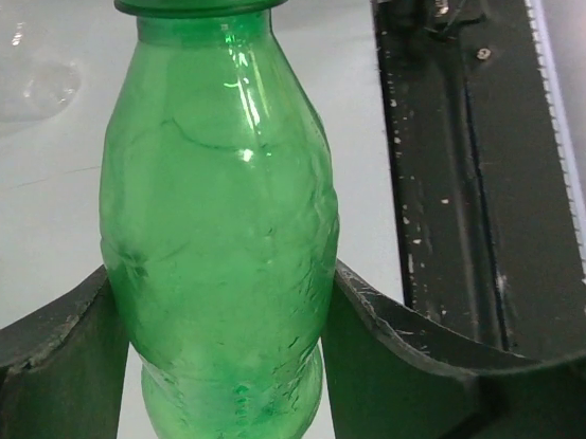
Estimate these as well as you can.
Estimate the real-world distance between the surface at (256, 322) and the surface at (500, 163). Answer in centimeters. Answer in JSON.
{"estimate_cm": 32.4}
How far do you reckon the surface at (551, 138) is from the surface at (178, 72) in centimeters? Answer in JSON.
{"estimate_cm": 36.6}
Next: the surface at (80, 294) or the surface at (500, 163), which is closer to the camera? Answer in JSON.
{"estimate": "surface at (80, 294)"}
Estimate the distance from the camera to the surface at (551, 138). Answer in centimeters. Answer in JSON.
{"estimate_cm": 37.3}
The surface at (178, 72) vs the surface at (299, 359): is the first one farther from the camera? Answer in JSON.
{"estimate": false}
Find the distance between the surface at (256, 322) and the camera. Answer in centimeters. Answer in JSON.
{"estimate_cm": 9.9}
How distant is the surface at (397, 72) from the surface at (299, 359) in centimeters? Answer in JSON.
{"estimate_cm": 33.2}
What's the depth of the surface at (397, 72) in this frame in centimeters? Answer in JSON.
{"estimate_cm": 39.4}
